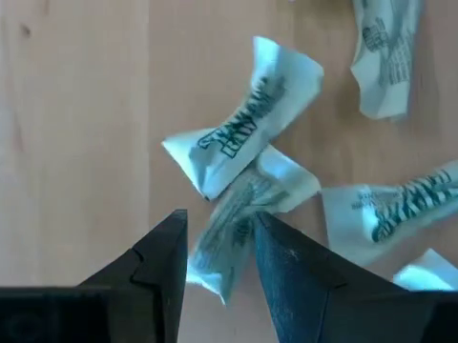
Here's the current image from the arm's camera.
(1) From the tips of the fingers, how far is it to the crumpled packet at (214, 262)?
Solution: about 0.5 in
